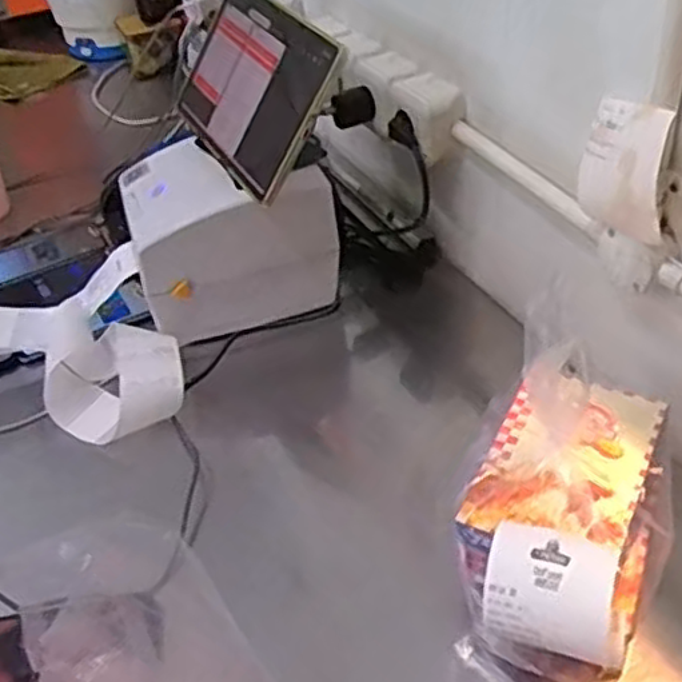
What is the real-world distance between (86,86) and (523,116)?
3.248 ft

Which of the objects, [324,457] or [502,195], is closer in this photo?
[324,457]

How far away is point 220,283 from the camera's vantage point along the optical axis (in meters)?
0.869

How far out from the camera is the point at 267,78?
820mm

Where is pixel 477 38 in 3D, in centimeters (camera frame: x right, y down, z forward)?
(13.4, -29.7, 80.0)

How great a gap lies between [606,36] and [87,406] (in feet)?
1.935

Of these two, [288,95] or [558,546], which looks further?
[288,95]

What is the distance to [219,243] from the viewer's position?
838 millimetres

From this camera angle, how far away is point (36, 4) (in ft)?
5.807

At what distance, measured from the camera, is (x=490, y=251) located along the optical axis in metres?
0.891

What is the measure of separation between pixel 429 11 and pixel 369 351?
47.5 cm

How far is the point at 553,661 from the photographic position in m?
0.612

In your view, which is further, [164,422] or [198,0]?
[198,0]

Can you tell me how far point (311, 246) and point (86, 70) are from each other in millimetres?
863

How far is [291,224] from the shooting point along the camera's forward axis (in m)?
0.845

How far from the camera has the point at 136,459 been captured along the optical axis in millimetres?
822

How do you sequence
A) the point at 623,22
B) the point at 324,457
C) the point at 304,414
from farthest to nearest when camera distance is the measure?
the point at 304,414
the point at 324,457
the point at 623,22

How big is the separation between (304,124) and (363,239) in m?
0.281

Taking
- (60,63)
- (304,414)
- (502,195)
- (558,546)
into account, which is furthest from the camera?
(60,63)

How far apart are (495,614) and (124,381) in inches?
17.57

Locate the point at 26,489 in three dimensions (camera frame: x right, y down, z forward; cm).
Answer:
(-32.0, 15.0, 83.5)

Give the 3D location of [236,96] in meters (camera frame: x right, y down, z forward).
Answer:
(-0.109, -0.256, 0.846)

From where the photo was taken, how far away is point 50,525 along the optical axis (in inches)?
32.66
